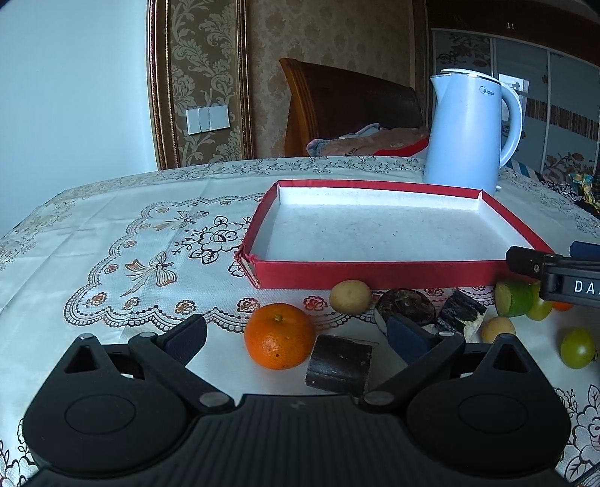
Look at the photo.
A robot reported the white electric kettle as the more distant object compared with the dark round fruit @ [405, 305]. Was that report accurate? yes
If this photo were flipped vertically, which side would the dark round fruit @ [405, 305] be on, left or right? right
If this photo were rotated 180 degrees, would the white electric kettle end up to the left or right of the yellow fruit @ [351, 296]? left
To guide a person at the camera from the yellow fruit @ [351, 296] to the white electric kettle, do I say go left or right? right
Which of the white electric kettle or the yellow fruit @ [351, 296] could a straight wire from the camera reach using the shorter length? the yellow fruit
